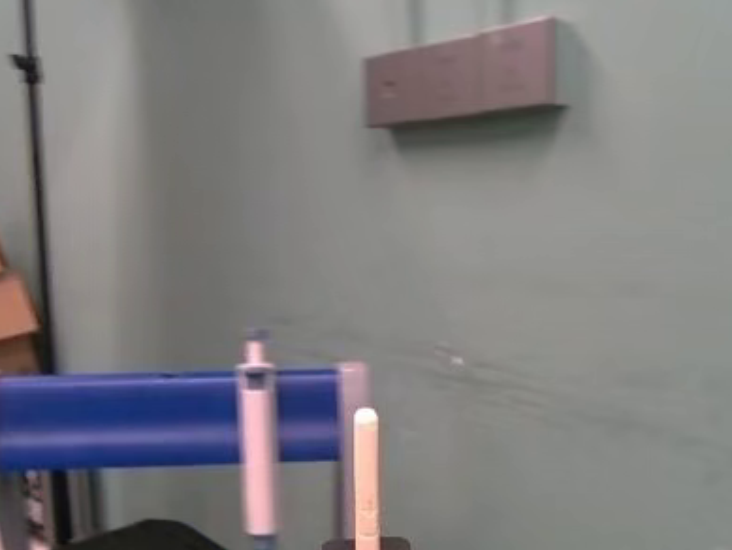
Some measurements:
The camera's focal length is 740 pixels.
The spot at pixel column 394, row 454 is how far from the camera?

The spot at pixel column 394, row 454 has a depth from the camera of 101.0 cm.

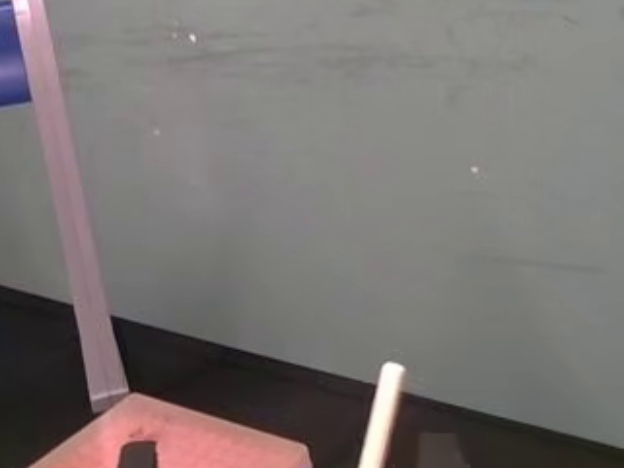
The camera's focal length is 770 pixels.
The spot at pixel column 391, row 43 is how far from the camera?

The spot at pixel column 391, row 43 has a depth from the camera of 72.0 cm.

